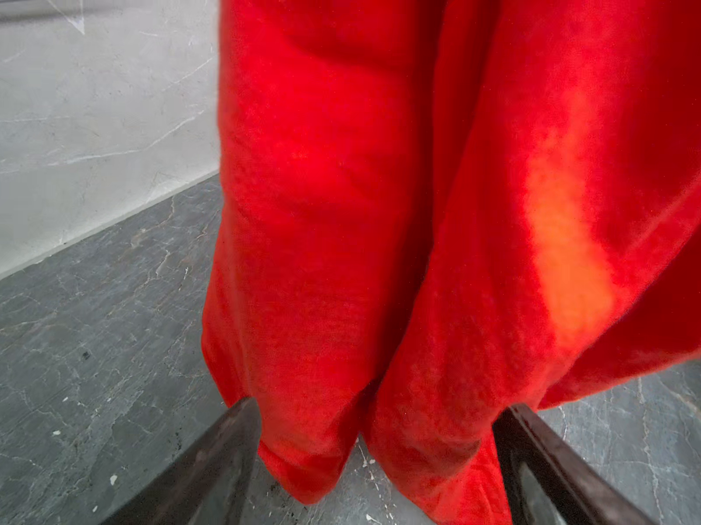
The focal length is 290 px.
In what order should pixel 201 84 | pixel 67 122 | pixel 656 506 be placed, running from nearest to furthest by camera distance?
pixel 656 506, pixel 67 122, pixel 201 84

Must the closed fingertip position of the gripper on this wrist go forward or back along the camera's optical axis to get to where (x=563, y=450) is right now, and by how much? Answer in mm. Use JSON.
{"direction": "back", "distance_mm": 31}

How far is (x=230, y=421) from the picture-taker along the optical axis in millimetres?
91

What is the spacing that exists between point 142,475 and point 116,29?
18.12 inches

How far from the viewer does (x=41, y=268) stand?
0.39 m

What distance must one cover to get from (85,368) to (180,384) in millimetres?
96

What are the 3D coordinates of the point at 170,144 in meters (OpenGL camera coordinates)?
(-0.279, 0.175, -0.484)

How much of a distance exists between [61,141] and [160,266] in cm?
18.8

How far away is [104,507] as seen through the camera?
0.785ft

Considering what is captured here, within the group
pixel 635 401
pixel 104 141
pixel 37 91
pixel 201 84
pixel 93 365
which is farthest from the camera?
pixel 201 84

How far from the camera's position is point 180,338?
0.32 meters

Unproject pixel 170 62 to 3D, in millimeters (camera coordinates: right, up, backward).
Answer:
(-254, 267, -435)

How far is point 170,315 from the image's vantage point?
342 mm

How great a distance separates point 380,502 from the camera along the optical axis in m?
0.23

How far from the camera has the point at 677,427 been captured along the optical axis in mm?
242

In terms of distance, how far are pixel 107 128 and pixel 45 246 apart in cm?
16.2

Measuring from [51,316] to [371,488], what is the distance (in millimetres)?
368

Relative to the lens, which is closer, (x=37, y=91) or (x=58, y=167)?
(x=37, y=91)

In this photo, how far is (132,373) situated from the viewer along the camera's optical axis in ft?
0.99

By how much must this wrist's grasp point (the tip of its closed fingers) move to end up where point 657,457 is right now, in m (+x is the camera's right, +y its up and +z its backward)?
(0.250, -0.107, -0.134)

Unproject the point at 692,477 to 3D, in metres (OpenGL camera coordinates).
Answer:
(0.278, -0.164, -0.220)

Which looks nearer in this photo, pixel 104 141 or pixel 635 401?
pixel 635 401

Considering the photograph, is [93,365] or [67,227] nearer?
[93,365]

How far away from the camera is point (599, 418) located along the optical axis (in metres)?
0.25

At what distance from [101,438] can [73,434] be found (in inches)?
0.94

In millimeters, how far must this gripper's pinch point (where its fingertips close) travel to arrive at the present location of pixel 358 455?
180

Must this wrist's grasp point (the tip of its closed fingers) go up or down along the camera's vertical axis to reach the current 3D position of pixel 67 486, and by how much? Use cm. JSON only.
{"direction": "down", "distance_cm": 10.9}
